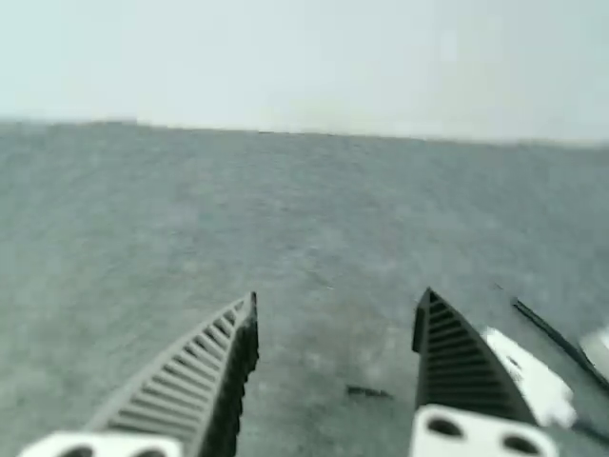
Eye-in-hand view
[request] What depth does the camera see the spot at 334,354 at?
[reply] The spot at 334,354 sits about 25.6 cm away.
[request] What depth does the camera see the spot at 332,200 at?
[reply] The spot at 332,200 sits about 34.8 cm away.
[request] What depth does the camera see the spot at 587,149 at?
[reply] The spot at 587,149 sits about 45.3 cm away.
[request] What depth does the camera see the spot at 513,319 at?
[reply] The spot at 513,319 sits about 29.4 cm away.
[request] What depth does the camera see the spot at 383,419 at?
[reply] The spot at 383,419 sits about 23.6 cm away.
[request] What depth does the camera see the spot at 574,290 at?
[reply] The spot at 574,290 sits about 32.0 cm away.
